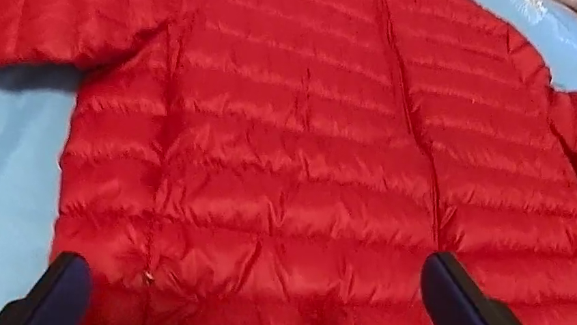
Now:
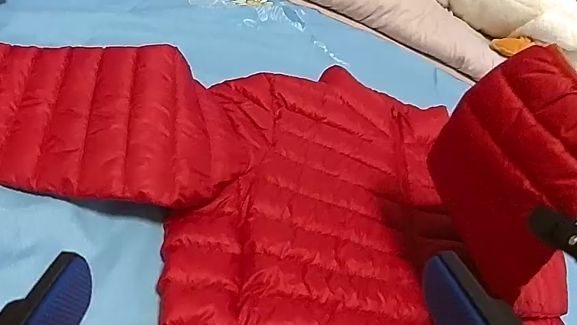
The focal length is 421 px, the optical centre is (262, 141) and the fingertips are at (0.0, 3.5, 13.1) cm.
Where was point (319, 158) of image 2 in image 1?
[276, 3]
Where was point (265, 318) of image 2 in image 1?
[194, 194]
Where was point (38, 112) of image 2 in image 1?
out of view
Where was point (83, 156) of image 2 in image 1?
out of view
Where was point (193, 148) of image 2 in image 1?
out of view
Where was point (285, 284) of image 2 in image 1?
[222, 148]
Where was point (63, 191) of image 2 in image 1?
out of view
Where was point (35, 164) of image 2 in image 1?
out of view
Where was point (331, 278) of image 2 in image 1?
[288, 138]
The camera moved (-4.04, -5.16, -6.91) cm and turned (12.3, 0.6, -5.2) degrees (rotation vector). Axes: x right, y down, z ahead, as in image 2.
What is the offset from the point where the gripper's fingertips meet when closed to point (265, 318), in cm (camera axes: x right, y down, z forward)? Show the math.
Same point in image 1: (194, 194)
Lens distortion: small
Corrected for the turn = (194, 194) rotated by (-12.3, -0.6, 5.2) degrees = (177, 283)
Disparity in x = 177 − 265 = -88 px
Pixels from centre = 177 − 262 = -85 px
Depth = (focal length × move right − pixels from centre × move ahead) / disparity = (421 × (-4.04) − (-85) × (-6.91)) / (-88) = (-1700.84 − 587.35) / (-88) = -2288.19 / (-88) = 26.0 cm
Right of the camera ≈ 0.3 cm
Down from the camera ≈ 11.7 cm
From the fingertips = (right, down, depth) − fingertips = (0.3, 11.7, 26.0) − (0.0, 3.5, 13.1) = (0.3, 8.2, 12.9) cm
Is that point where the fingertips would close? no
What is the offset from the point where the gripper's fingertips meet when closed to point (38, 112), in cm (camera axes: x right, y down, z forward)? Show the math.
Same point in image 1: out of view, so can't triangulate
Depth by eye ≈ 30.4 cm
Right of the camera ≈ -18.0 cm
Down from the camera ≈ -2.3 cm
From the fingertips = (right, down, depth) − fingertips = (-18.0, -2.3, 30.4) − (0.0, 3.5, 13.1) = (-18.0, -5.8, 17.3) cm
Is that point where the fingertips would close? no
